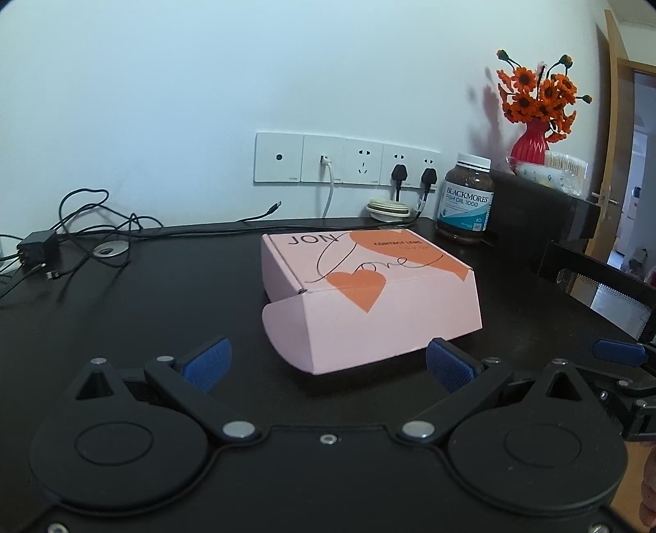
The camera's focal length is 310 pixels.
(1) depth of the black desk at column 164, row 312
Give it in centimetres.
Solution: Close to 25.3 centimetres.
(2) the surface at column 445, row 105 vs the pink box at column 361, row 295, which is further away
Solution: The more distant is the surface at column 445, row 105.
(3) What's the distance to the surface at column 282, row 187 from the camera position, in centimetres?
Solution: Roughly 53.3 centimetres from the viewpoint.
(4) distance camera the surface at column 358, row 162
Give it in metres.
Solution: Somewhere near 0.566 metres.
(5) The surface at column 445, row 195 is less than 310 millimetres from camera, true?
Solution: no
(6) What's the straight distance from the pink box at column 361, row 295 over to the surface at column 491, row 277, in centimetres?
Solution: Roughly 28.6 centimetres.
